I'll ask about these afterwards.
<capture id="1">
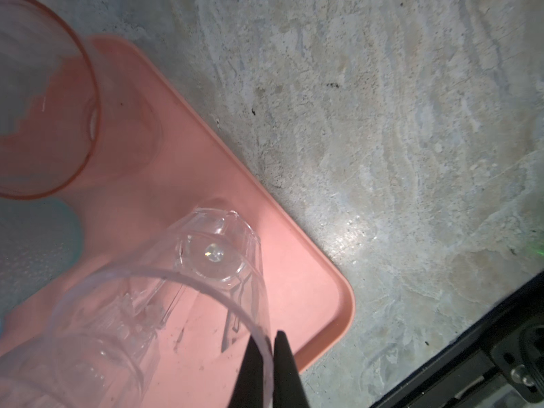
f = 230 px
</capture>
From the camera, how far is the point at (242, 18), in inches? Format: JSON {"answer_in": 6.4}
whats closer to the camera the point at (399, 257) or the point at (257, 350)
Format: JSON {"answer": "point at (257, 350)"}
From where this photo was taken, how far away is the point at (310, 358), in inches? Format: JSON {"answer_in": 7.4}
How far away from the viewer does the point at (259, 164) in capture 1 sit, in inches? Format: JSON {"answer_in": 6.9}
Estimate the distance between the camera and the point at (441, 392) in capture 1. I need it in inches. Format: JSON {"answer_in": 8.1}
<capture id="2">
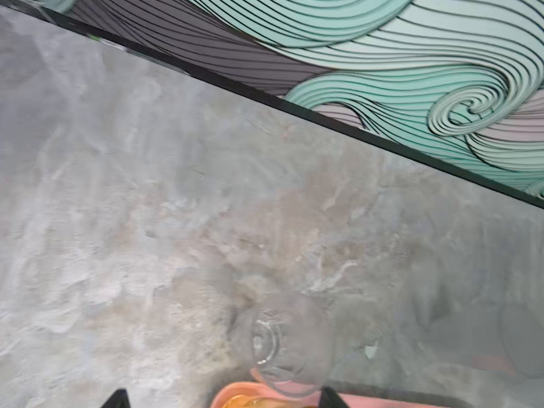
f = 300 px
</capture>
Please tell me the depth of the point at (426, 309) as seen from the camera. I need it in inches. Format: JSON {"answer_in": 18.6}
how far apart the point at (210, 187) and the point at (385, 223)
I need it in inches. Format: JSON {"answer_in": 11.1}
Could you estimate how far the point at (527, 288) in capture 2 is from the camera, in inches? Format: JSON {"answer_in": 23.1}
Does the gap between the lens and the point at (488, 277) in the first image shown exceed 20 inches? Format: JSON {"answer": false}
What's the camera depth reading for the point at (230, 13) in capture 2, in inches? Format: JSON {"answer_in": 16.2}
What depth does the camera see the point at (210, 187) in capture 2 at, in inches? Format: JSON {"answer_in": 15.3}
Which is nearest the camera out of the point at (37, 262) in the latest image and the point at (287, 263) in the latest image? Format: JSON {"answer": "point at (37, 262) in the latest image"}
